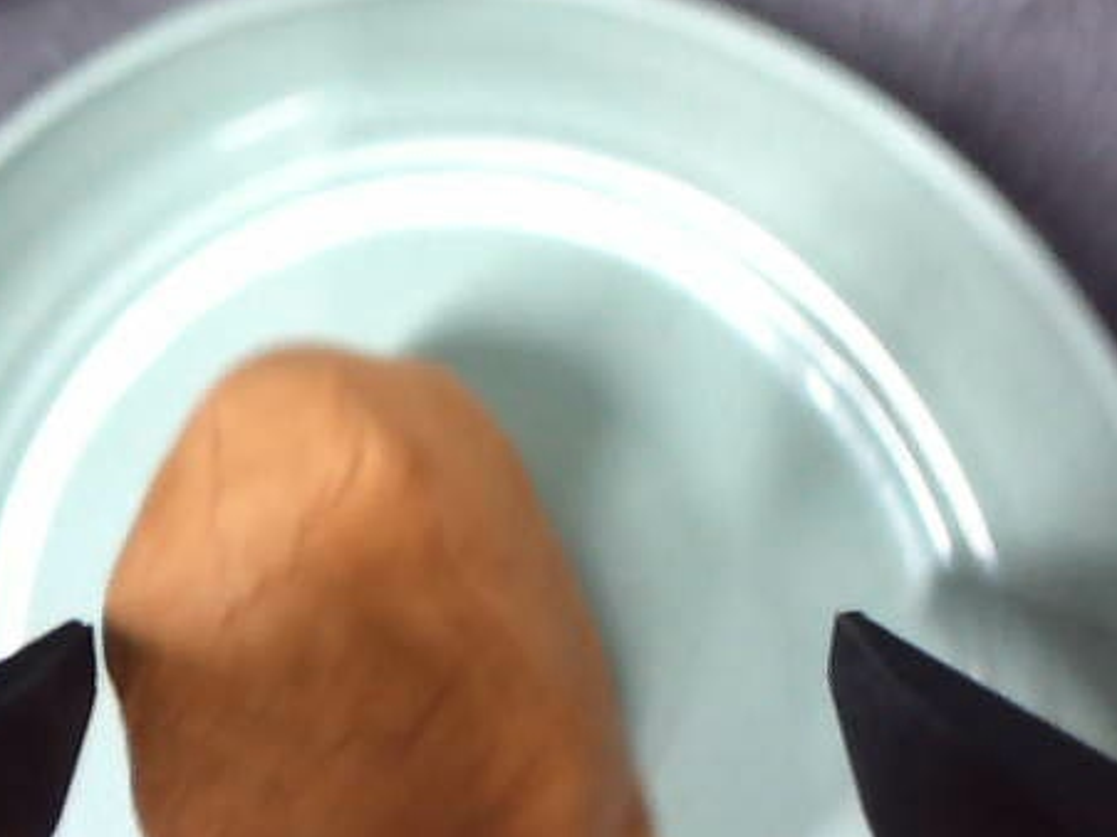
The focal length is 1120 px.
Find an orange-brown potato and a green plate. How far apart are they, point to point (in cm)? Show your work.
Orange-brown potato: pixel (390, 796), depth: about 12.0 cm
Green plate: pixel (798, 382), depth: about 15.0 cm
Gap in the image plane: about 6.9 cm
Depth gap = 15.0 - 12.0 = 3.0 cm
Distance = sqrt(gap in the image plane^2 + depth gap^2) = sqrt(6.9^2 + 3.0^2) = 7.5 cm
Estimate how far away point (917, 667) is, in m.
0.111
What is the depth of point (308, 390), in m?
0.136
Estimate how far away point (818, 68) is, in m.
0.134
